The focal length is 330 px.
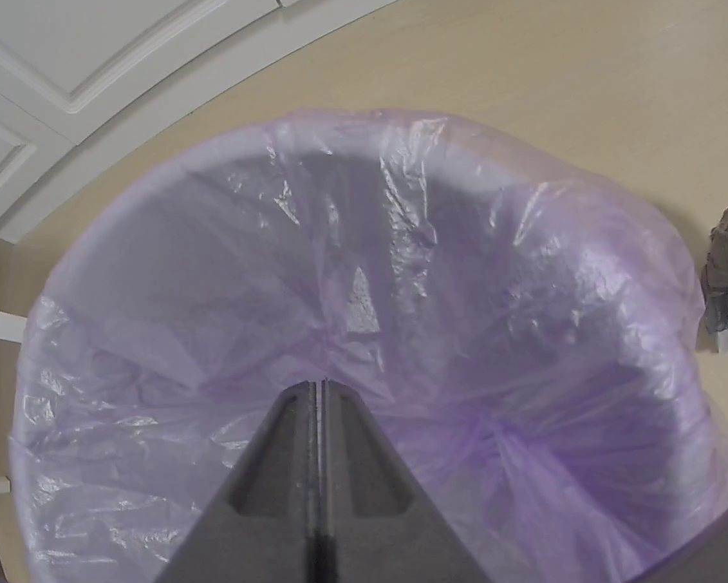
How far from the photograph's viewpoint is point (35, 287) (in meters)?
0.470

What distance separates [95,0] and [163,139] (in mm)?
254

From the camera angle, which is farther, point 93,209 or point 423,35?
point 93,209

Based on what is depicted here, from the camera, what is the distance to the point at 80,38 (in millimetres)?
242

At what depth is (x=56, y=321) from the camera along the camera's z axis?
9.9cm

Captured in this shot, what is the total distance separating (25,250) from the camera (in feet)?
1.670

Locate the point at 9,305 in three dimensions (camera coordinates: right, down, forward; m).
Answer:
(-0.755, 0.081, 0.489)

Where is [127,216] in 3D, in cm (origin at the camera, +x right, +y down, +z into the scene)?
(-8.1, -2.3, 9.5)

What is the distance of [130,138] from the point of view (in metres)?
0.434

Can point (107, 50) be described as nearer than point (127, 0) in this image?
No

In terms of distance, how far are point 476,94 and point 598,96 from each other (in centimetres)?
14.4

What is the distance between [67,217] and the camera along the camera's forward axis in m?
0.483

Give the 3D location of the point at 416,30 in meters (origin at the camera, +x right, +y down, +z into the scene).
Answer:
(0.086, -0.351, 0.372)

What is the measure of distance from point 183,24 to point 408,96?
1.027 ft

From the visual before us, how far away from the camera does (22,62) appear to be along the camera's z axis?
221 millimetres

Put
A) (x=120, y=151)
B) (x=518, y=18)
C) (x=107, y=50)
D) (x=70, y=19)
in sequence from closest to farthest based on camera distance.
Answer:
(x=70, y=19)
(x=107, y=50)
(x=518, y=18)
(x=120, y=151)

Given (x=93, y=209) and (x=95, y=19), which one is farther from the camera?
(x=93, y=209)

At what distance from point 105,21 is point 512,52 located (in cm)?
51.8

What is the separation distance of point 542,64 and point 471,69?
0.089 m

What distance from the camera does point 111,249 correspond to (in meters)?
0.100

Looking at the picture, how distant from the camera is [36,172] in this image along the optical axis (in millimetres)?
384

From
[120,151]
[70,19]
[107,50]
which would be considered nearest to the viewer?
[70,19]

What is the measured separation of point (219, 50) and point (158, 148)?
197 mm
